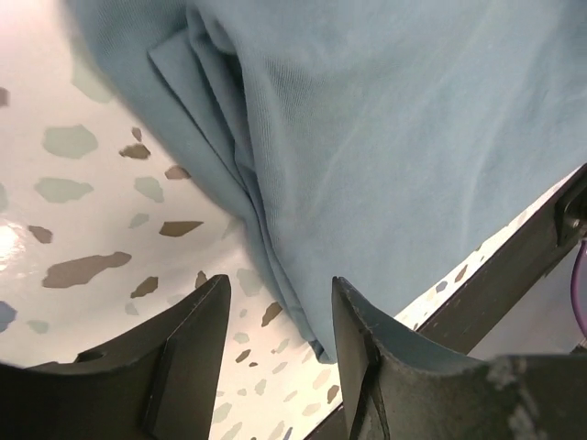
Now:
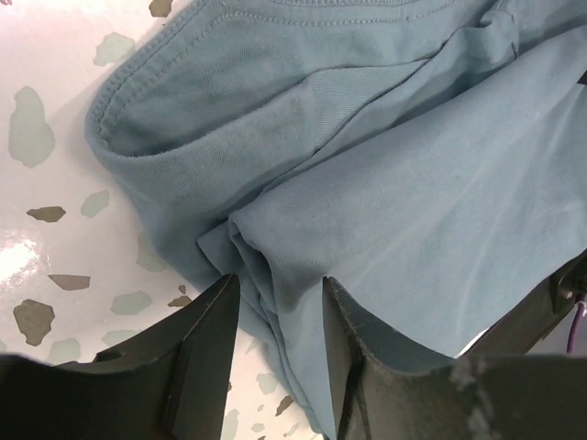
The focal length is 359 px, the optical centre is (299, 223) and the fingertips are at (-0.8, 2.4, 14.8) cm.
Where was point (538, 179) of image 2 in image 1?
[552, 60]
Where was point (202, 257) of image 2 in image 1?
[158, 79]
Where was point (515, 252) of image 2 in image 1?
[529, 144]
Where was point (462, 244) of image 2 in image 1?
[469, 121]
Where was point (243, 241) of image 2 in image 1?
[209, 43]
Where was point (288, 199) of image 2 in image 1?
out of view
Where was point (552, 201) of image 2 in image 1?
[567, 86]
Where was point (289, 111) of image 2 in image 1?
out of view
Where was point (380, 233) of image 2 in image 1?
[379, 55]
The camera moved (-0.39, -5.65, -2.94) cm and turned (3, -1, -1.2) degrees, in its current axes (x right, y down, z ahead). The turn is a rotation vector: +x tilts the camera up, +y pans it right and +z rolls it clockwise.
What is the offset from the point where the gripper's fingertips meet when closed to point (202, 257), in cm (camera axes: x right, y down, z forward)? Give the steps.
Match in image 1: (158, 79)
Lens distortion: small
With the camera's turn undone = (158, 79) rotated by (-3, 1, 1.2) degrees = (171, 98)
Disparity in y = 98 − 257 = -159 px
Pixels from centre = 98 − 223 = -125 px
Depth = (focal length × move down − pixels from centre × move ahead) ÷ disparity = (359 × (-5.65) − (-125) × (-2.94)) ÷ (-159) = (-2028.35 − 367.5) ÷ (-159) = -2395.85 ÷ (-159) = 15.1 cm
Right of the camera = (x − centre x) × depth ÷ focal length = (202 − 299) × 15.1 ÷ 359 = -4.1 cm
Down from the camera = (y − centre y) × depth ÷ focal length = (257 − 223) × 15.1 ÷ 359 = 1.4 cm
Offset = (right, down, depth) − fingertips = (-4.1, 1.4, 15.1) − (-0.8, 2.4, 14.8) = (-3.3, -1.0, 0.3) cm
Would the fingertips close on that exact spot? maybe
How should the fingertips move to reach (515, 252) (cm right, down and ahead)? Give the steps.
Match in image 1: (529, 144)
Lens distortion: small
With the camera's turn undone = (529, 144) rotated by (-3, 1, 1.2) degrees = (537, 168)
Disparity in y = 168 − 252 = -84 px
Pixels from centre = 168 − 223 = -55 px
Depth = (focal length × move down − pixels from centre × move ahead) ÷ disparity = (359 × (-5.65) − (-55) × (-2.94)) ÷ (-84) = (-2028.35 − 161.7) ÷ (-84) = -2190.05 ÷ (-84) = 26.1 cm
Right of the camera ≈ 15.9 cm
Down from the camera ≈ 2.2 cm
Offset = (right, down, depth) − fingertips = (15.9, 2.2, 26.1) − (-0.8, 2.4, 14.8) = (16.7, -0.2, 11.3) cm
Would the fingertips close on that exact spot? no
